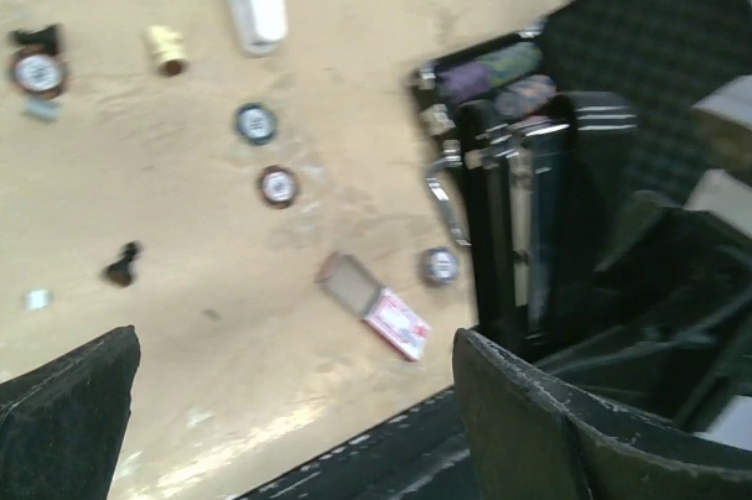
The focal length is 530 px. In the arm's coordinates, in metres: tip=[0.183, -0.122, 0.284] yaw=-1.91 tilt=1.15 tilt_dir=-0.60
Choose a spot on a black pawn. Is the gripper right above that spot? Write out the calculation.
Black pawn: at (120, 270)
Going straight down, the gripper lands at: (115, 364)
Error right in the picture ≈ -0.005 m
Error up in the picture ≈ 0.065 m
Picture right, in the arm's axes = (cos(yaw), sin(yaw)) = (cos(-1.91), sin(-1.91)) = (-0.333, -0.943)
Picture up, in the arm's axes = (-sin(yaw), cos(yaw)) = (0.943, -0.333)
Move = error right × picture right + error up × picture up = -0.005 × (-0.333, -0.943) + 0.065 × (0.943, -0.333) = (0.063, -0.017) m
Target = tip + move = (0.183, -0.122) + (0.063, -0.017) = (0.246, -0.139) m
Distance to move = √(0.063² + (-0.017)²) = 0.065 m
Lined up (within 0.02 m)? 0.065 ≥ 0.02, so no
